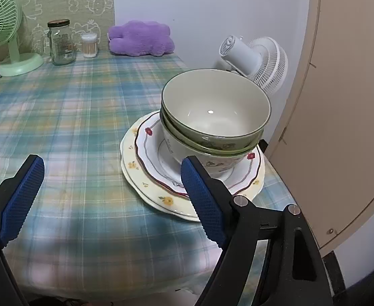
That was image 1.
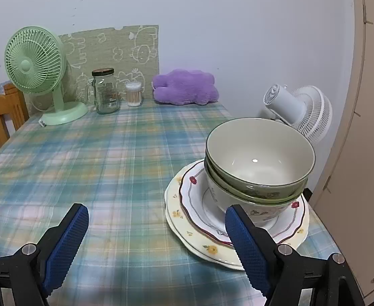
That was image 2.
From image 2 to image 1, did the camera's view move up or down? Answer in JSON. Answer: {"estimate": "down"}
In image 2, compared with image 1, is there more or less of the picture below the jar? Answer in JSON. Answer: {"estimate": "less"}
